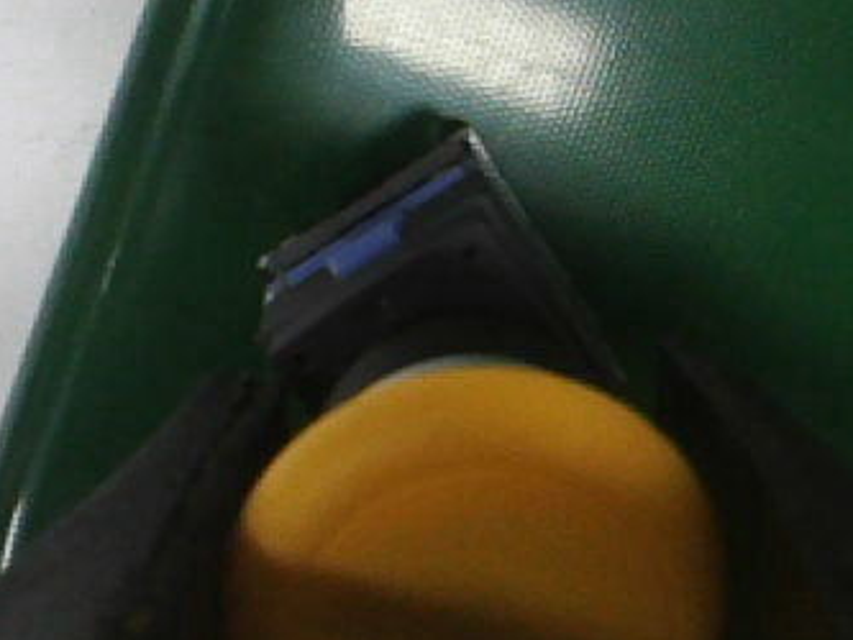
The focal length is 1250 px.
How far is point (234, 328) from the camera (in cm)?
16.6
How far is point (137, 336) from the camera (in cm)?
16.4
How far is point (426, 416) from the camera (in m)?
0.095
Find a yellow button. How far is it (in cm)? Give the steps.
Position in the image: (477, 556)
Endpoints: (229, 599), (721, 599)
Size in the image = 721 - 229 = 492 px
Actual size ≈ 3.7 cm
Depth = focal length · actual size / size in the image = 1250 · 3.7 / 492 = 9.4 cm
